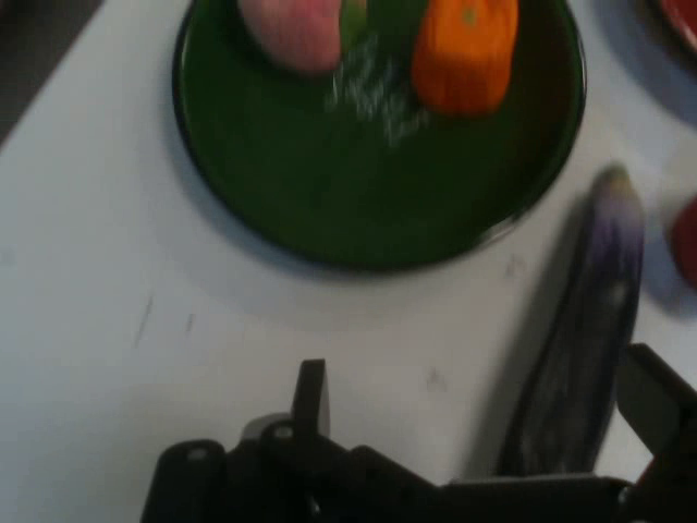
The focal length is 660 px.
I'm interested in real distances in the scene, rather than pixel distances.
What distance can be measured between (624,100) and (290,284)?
220 millimetres

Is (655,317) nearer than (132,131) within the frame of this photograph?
Yes

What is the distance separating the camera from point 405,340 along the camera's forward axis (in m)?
0.347

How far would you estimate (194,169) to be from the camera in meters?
0.376

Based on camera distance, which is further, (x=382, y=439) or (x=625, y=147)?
(x=625, y=147)

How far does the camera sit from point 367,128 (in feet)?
1.247

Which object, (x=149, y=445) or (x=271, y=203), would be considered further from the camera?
(x=271, y=203)

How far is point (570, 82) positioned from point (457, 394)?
6.97 inches

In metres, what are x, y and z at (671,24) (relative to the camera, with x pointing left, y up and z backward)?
(-0.175, 0.129, -0.362)

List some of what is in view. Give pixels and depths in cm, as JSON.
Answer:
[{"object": "eggplant", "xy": [587, 328], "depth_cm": 31.5}, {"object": "green plate", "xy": [328, 185], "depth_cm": 37.0}, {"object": "orange fruit", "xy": [463, 48], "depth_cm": 34.2}]

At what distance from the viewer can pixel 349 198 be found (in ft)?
1.204

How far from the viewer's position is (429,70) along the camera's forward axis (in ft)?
1.173

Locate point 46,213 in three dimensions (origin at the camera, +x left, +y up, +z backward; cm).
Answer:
(16.8, 2.6, -36.9)

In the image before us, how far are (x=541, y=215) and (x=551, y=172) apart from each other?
0.102 ft

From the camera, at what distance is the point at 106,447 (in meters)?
0.334

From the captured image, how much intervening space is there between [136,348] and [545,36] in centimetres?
28.1

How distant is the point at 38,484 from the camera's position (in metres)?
0.329

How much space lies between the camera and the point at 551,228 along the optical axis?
1.192 ft
